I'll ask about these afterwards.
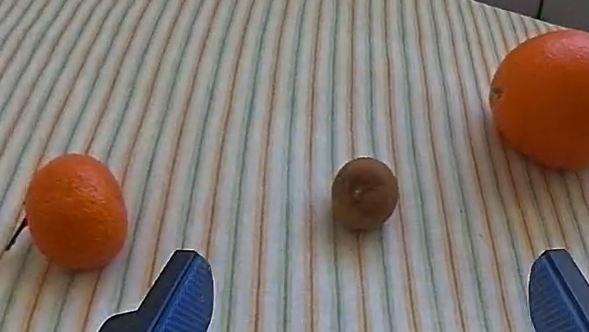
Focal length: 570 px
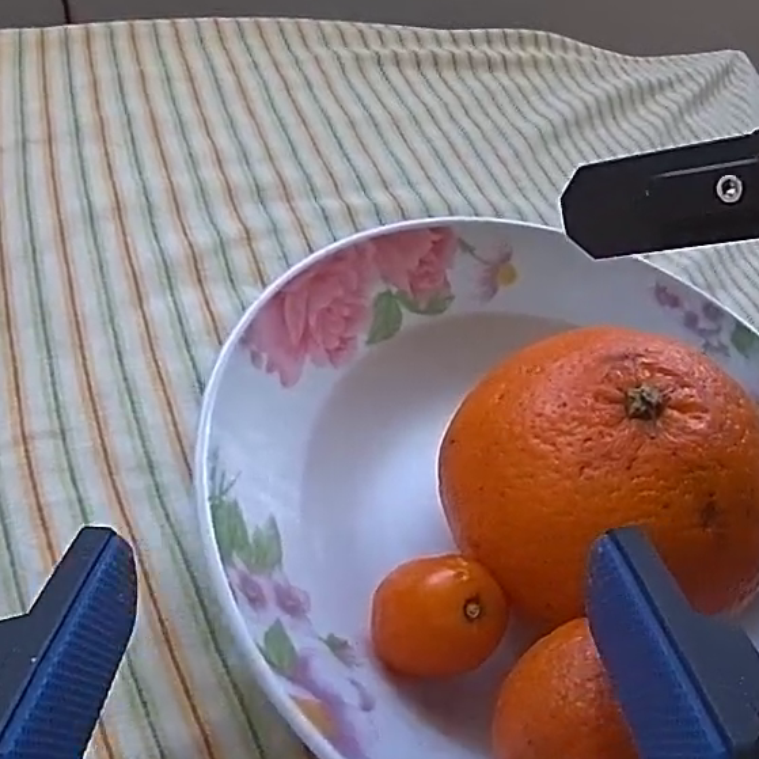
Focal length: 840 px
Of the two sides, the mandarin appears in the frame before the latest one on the left.
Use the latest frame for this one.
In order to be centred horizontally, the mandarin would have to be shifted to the left.
